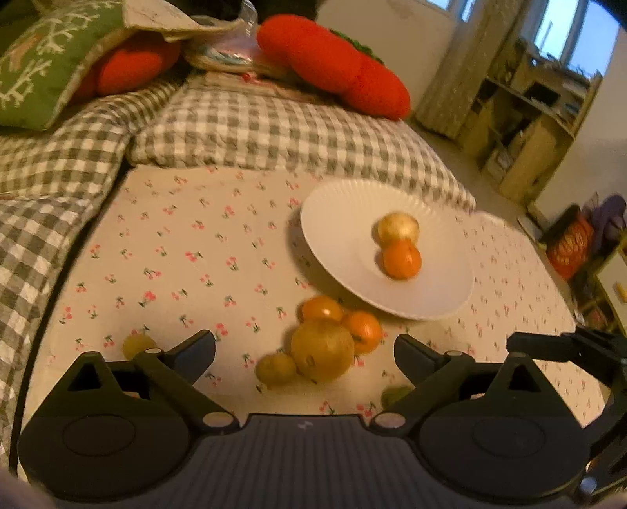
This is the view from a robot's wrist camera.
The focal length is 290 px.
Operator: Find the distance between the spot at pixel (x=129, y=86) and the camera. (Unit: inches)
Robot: Roughly 14.8 in from the viewpoint.
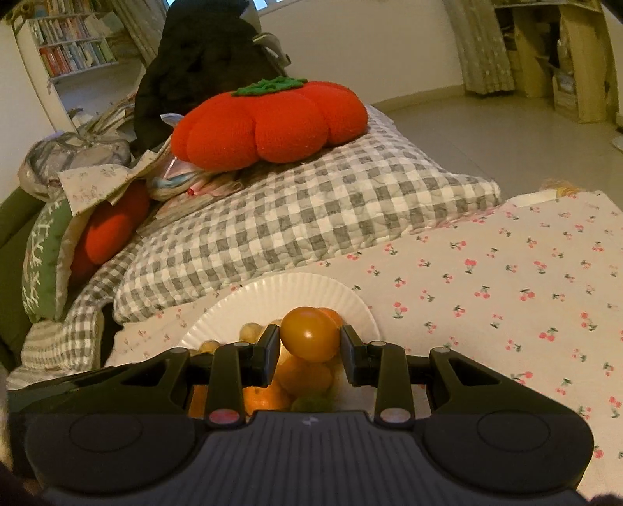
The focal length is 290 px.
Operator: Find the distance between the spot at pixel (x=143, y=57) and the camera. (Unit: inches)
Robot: Roughly 58.2 in from the viewpoint.
